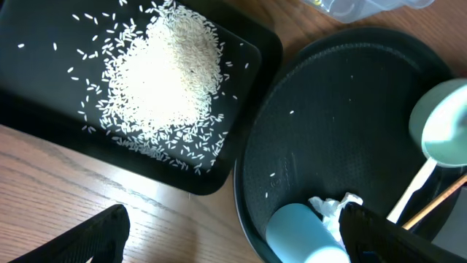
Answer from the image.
How far is it from the fingertips to the shallow black tray at (41, 96), in centimetres? Just the number.
=> 25.0
How far is it from the fingertips to the chopstick at (456, 185), in centimetres? Just the number.
=> 42.7
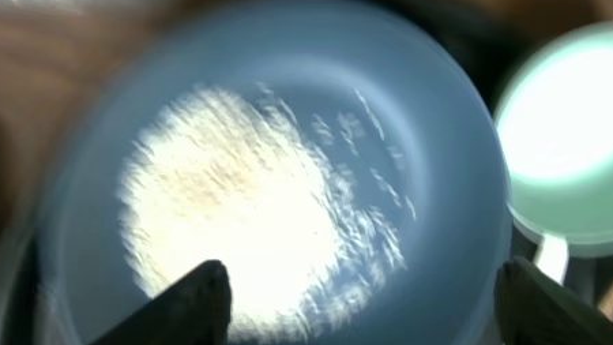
How far is it from the fingertips to the rice at (239, 198), in centimetres? Just the number.
=> 13.9
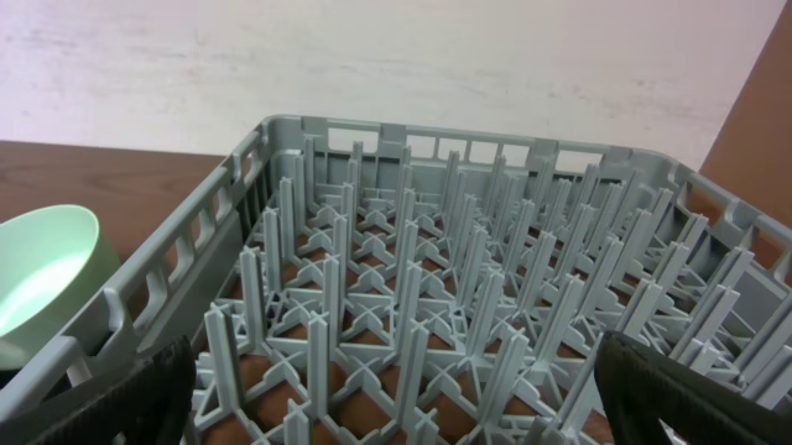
How far is it from the fingertips to the mint-green bowl at (58, 258), in centimetres? Just the number.
=> 33.7
